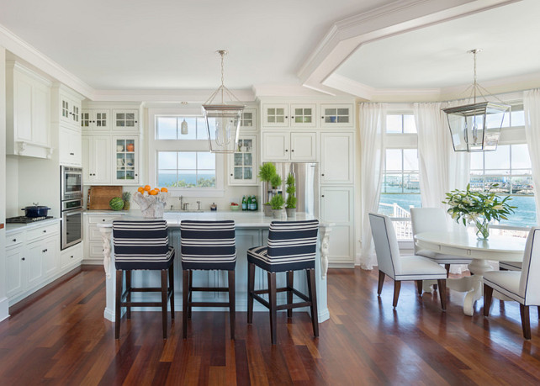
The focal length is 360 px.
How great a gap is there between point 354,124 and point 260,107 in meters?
1.49

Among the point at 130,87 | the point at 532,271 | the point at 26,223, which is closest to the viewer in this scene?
the point at 532,271

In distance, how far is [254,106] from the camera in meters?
5.95

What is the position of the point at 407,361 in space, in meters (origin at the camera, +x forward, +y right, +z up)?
(2.68, 1.02, -1.24)

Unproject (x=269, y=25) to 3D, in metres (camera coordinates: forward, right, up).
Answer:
(3.35, 0.00, 1.55)

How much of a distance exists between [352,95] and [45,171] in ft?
14.8

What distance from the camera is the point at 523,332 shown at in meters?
3.07

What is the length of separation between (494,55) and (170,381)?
460cm

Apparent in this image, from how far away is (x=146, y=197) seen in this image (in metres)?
3.48

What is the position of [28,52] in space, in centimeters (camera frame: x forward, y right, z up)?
(391, -261, 152)

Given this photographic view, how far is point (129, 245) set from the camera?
3.06 metres

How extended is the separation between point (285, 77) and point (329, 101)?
0.92m

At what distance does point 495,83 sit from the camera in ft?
16.9

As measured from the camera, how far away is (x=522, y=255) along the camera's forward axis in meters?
3.29

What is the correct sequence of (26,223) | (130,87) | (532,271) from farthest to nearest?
(130,87), (26,223), (532,271)

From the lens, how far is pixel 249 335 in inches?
123

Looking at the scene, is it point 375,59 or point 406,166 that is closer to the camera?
point 375,59

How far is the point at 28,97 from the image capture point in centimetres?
435

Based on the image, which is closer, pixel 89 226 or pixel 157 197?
pixel 157 197

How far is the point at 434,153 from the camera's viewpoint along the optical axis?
5566mm

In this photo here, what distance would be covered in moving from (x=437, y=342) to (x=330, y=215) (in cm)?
280

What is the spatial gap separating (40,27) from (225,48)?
1.74 meters

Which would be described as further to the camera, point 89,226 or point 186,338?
point 89,226
